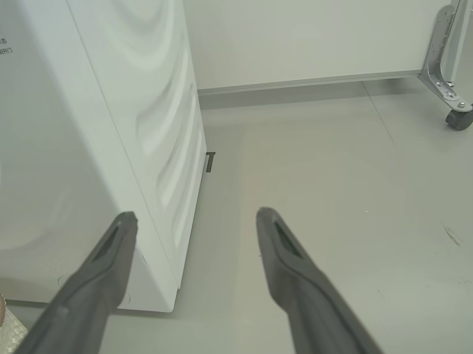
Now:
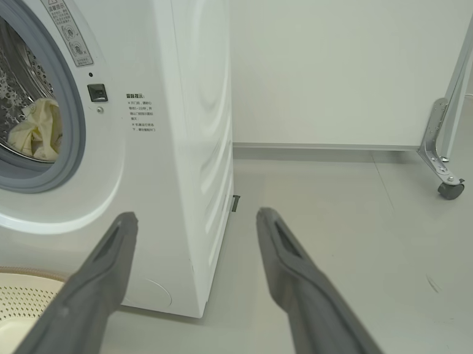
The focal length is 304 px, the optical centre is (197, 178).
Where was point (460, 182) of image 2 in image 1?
[472, 107]
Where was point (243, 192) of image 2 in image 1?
[218, 147]
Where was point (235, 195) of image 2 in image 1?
[209, 152]
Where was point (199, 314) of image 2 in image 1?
[167, 308]
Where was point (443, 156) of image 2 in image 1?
[448, 80]
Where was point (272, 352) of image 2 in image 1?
[264, 343]
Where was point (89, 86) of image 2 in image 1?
out of view
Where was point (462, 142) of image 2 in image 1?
[466, 63]
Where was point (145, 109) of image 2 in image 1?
out of view
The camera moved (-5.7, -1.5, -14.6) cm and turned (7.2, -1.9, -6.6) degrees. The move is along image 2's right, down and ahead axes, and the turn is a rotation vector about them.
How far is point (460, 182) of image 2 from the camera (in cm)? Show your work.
Match in image 1: (472, 107)
Lens distortion: too large to triangulate
Depth ≈ 80.3 cm
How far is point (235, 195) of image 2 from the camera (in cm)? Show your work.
Match in image 1: (209, 152)
Lens distortion: small
With the camera's turn undone = (209, 152) rotated by (-7.2, 1.9, 6.6) degrees = (220, 192)
Disparity in x = 220 - 235 = -15 px
Pixels from centre = 220 - 197 = 23 px
Depth = (focal length · move right - pixels from centre · move ahead) / disparity = (304 · (-5.7) - 23 · (-14.6)) / (-15) = (-1732.8 - (-335.8)) / (-15) = -1397 / (-15) = 93.1 cm
